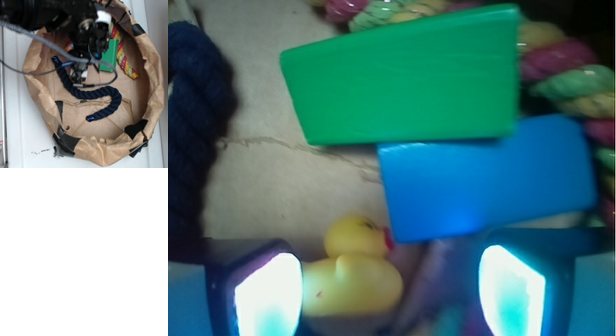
Question: From the camera, how far is the blue block at (486, 174)? Give it in meters. Number only.
Answer: 0.068

Question: Say the depth of pixel (229, 191). Give it in meters. Number only.
Answer: 0.087

Question: Give an estimate of the distance between the green block at (401, 74) and pixel (410, 161). Give it in meters. Number only.
Answer: 0.025

Question: Estimate the distance between the camera and pixel (536, 149). Give it in meters. Number only.
Answer: 0.067

Question: the depth at the green block at (401, 74)? Give it in meters. Number only.
Answer: 0.062

Question: How far is pixel (192, 120) from where the picture was taken? Give it in meters. Number only.
Answer: 0.078

Question: Depth estimate for pixel (219, 17), please. Give it in meters. Number only.
Answer: 0.089

Question: Range to pixel (332, 71)? Give it in meters. Number only.
Answer: 0.066

